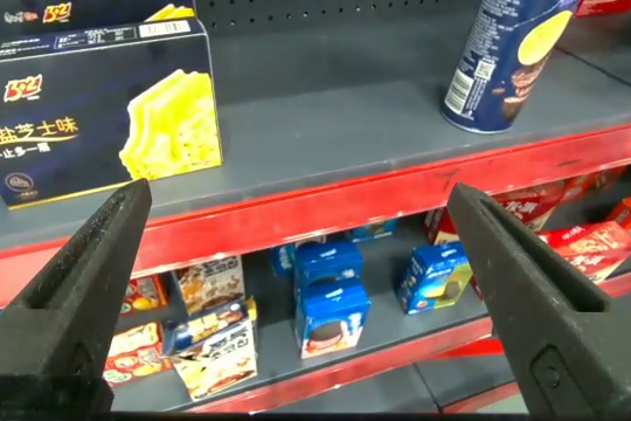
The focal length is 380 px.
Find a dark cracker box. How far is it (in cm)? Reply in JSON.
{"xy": [70, 110], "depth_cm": 23.6}
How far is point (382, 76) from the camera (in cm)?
40.7
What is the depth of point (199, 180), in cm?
29.0
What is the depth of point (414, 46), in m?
0.457
